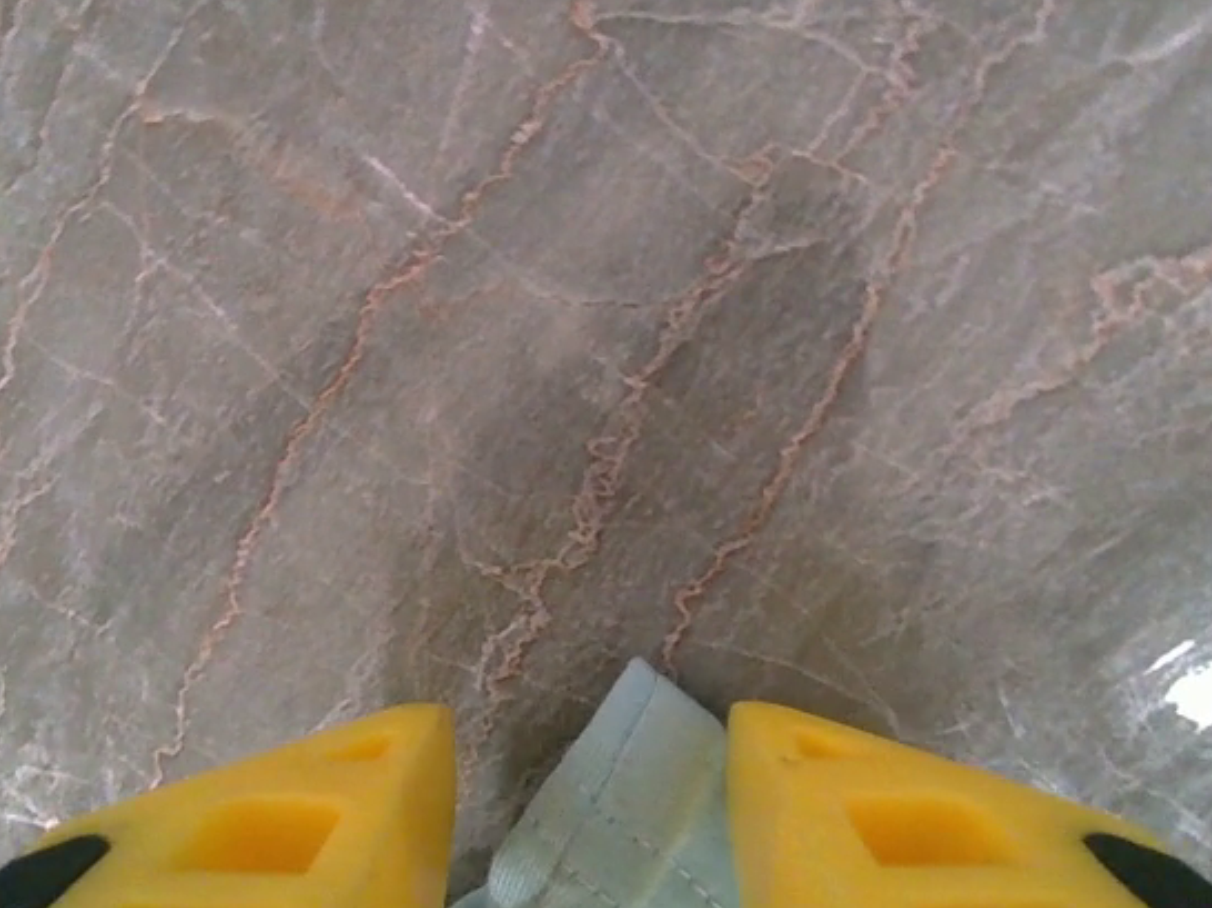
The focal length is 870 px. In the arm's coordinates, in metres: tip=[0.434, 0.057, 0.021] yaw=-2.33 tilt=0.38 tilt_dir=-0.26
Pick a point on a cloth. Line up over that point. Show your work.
Cloth: at (615, 862)
Going straight down, the gripper lands at: (592, 743)
Offset right in the image: about 0.003 m
Offset up in the image: about -0.011 m
Image right, in the arm's axes = (cos(yaw), sin(yaw)) = (cos(-2.33), sin(-2.33)) = (-0.688, -0.725)
Image up, in the arm's axes = (-sin(yaw), cos(yaw)) = (0.725, -0.688)
Move = offset right * image right + offset up * image up = 0.003 * (-0.688, -0.725) + (-0.011) * (0.725, -0.688) = (-0.010, 0.005) m
Target = tip + move = (0.434, 0.057) + (-0.010, 0.005) = (0.424, 0.062) m
Distance to move = sqrt((-0.010)^2 + 0.005^2) = 0.011 m
Lined up already (within 0.02 m)? 0.011 < 0.02, so yes
